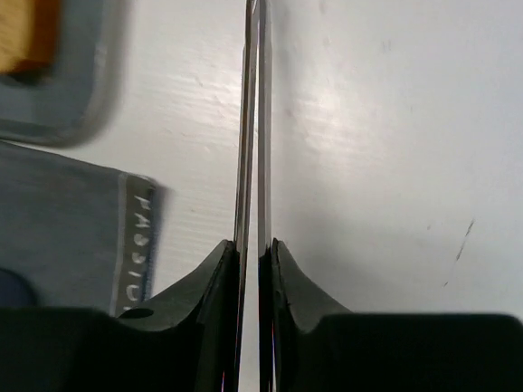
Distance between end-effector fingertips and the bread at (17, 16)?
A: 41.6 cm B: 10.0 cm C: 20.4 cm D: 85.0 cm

C

